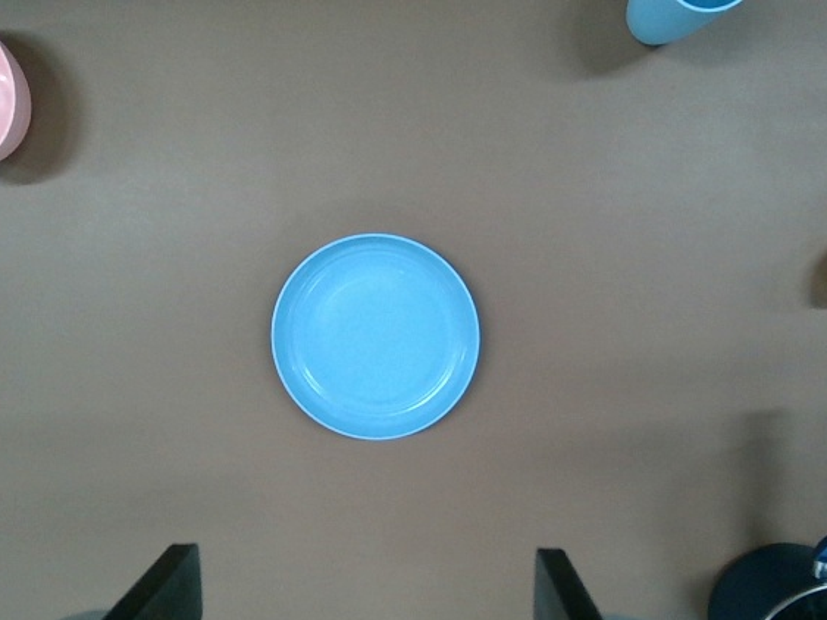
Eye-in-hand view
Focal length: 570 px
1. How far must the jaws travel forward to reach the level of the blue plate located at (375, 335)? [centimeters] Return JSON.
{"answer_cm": 40.5}
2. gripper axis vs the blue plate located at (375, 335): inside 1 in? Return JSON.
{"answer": false}
